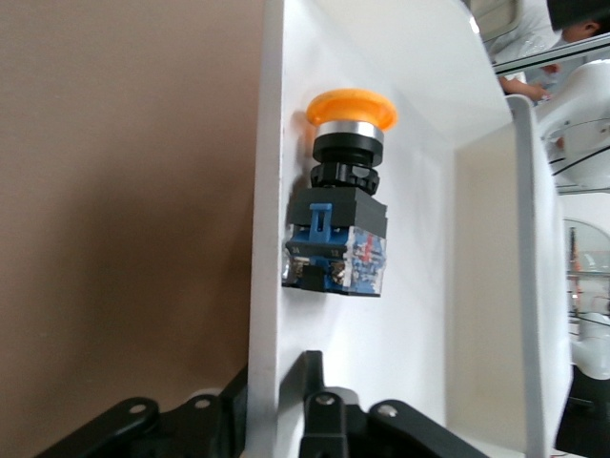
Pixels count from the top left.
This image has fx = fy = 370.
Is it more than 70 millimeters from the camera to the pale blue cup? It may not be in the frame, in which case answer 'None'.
None
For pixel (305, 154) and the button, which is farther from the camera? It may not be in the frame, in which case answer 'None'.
pixel (305, 154)
